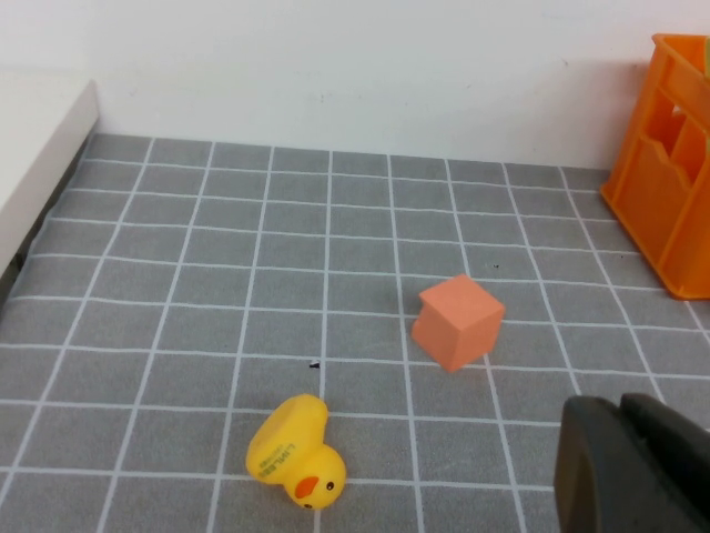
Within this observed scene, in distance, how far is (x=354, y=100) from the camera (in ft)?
1.82

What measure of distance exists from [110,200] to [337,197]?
6.74 inches

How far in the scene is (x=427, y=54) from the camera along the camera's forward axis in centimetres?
53.0

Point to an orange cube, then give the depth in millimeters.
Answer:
(457, 322), 376 millimeters

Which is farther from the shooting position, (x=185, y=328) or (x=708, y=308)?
(x=708, y=308)

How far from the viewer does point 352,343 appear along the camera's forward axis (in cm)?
40.9

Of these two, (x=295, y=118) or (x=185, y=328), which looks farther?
(x=295, y=118)

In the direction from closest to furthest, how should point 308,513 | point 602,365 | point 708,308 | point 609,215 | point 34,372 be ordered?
point 308,513
point 34,372
point 602,365
point 708,308
point 609,215

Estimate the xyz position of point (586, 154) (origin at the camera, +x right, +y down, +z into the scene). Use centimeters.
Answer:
(20.4, -10.6, 58.5)

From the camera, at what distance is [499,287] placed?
1.512 feet

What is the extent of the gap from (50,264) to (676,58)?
17.19 inches

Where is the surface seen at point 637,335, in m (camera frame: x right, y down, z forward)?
(0.184, 0.038, 0.435)

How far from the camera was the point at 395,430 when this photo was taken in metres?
0.36

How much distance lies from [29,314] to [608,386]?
1.144 feet

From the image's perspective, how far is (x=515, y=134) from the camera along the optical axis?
1.882ft

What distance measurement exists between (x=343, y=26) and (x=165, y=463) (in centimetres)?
34.8

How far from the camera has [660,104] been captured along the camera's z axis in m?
0.48

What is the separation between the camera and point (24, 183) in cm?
44.1
